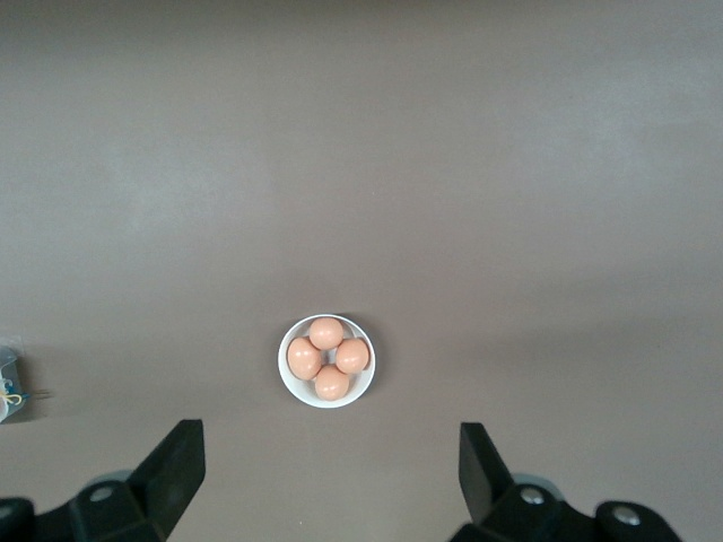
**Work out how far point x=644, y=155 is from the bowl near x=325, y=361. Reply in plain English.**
About 46.9 cm, straight-line.

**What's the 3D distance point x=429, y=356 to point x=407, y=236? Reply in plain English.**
Around 16.0 cm.

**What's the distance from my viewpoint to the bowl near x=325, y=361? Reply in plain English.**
It's 55.5 cm away.

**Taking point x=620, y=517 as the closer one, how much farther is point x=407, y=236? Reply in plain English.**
Looks like 45.9 cm.

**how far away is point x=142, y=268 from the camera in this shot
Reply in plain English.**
It's about 57.0 cm away.

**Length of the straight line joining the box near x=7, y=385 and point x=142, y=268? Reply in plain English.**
Roughly 24.1 cm in a straight line.

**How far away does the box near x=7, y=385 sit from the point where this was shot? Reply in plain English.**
Estimated at 57.5 cm.

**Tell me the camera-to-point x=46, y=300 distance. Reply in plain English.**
About 58.1 cm.

